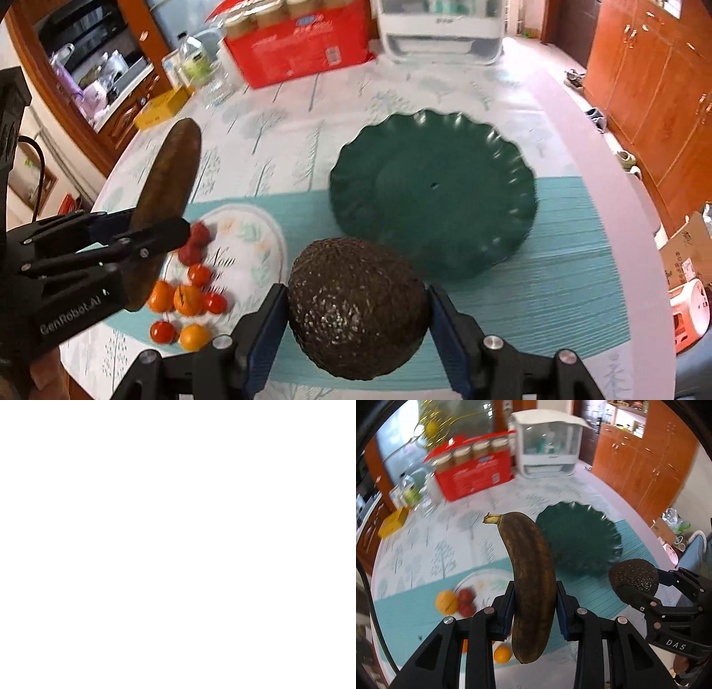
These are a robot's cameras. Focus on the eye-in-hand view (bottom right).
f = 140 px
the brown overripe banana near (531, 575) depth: 10cm
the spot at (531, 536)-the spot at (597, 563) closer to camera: the spot at (531, 536)
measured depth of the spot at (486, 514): 40cm
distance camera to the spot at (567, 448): 43cm
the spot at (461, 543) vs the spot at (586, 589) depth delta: 6cm
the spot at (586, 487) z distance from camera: 50cm
